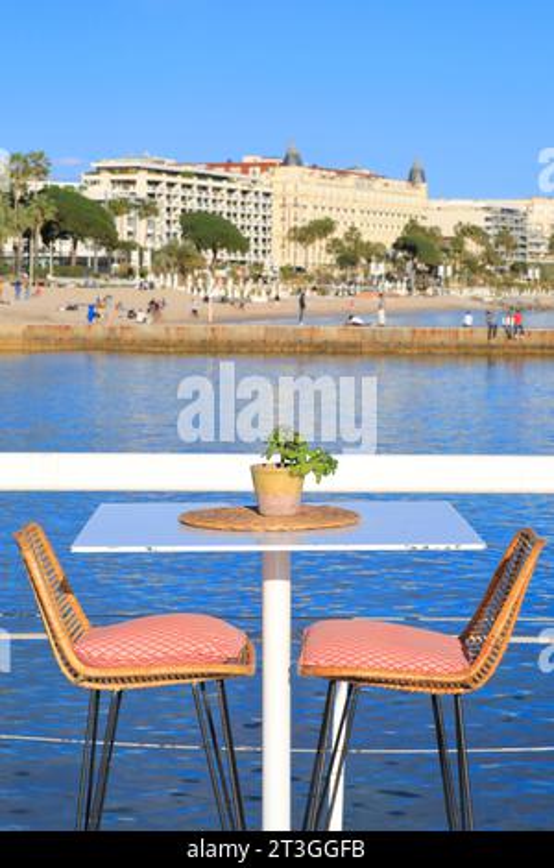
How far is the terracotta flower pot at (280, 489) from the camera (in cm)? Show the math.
Endpoints: (275, 463), (275, 516)
Physical size ≈ 13.2 cm
Size in the image = 516 − 463 = 53 px
Focal length ≈ 1820 px
Distance from the camera = focal length × physical size / size in the image = 1820 × 13.2 / 53 = 453.3 cm
